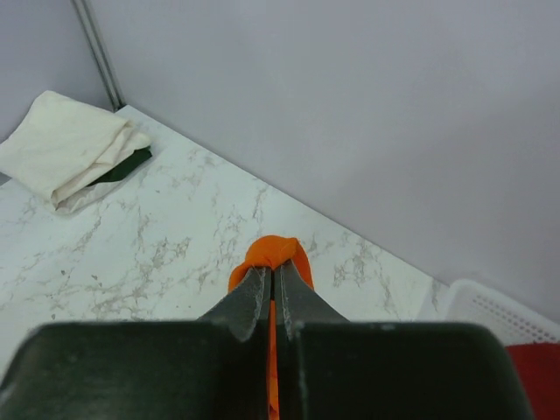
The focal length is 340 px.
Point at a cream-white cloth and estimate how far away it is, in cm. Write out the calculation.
Position in the image: (66, 142)
Opposite edges: (35, 194), (102, 109)
Size in the image = sqrt((102 - 35)^2 + (194 - 109)^2) = 108 px
Real size: about 24.0 cm
Distance = focal length * real size / size in the image = 340 * 24.0 / 108 = 75.6 cm
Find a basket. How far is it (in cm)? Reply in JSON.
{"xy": [471, 302], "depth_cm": 60.4}
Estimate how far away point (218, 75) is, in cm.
67.7
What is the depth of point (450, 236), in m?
0.61
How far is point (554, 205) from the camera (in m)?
0.46
